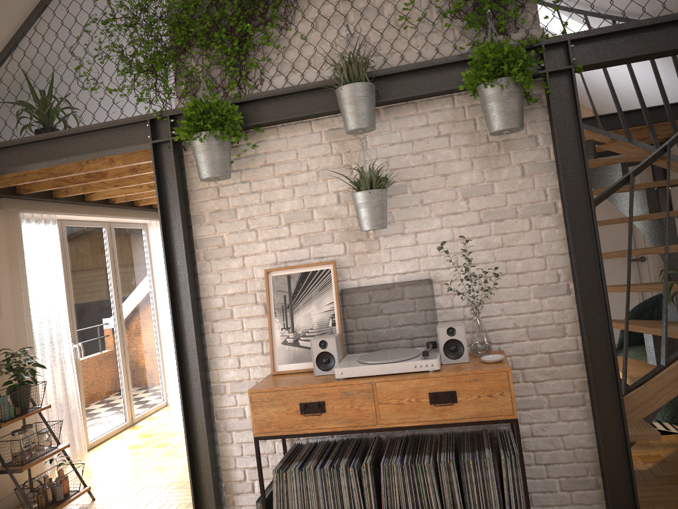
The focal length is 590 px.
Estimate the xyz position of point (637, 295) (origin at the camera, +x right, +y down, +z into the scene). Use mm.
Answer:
(3731, 829, 7337)

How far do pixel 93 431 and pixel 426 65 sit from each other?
488 centimetres

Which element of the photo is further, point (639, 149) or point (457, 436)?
point (639, 149)

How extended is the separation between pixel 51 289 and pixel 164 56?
2632mm

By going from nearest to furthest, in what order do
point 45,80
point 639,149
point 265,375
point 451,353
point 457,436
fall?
point 451,353
point 457,436
point 265,375
point 45,80
point 639,149

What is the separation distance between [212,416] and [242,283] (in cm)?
80

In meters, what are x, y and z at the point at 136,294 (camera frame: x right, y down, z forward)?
(-2.38, 0.76, 6.89)

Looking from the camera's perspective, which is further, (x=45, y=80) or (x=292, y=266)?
(x=45, y=80)

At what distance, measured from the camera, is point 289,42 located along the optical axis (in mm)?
3332

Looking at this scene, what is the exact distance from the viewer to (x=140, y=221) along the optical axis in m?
6.97

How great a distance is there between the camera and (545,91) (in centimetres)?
299

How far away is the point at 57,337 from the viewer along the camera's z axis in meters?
5.00

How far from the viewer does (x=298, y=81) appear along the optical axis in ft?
10.9

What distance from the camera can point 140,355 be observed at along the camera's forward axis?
22.3ft

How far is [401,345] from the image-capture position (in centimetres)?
317

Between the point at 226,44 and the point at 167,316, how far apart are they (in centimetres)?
440

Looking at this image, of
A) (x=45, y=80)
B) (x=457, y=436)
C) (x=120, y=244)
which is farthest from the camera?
(x=120, y=244)

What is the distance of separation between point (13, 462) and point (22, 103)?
2.44 m

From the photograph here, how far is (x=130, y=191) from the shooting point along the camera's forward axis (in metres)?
5.50

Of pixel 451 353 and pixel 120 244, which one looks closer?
pixel 451 353

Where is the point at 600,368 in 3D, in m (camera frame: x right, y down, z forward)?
(1.32, 0.70, 2.97)

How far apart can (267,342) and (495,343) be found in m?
1.27

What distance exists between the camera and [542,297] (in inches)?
121
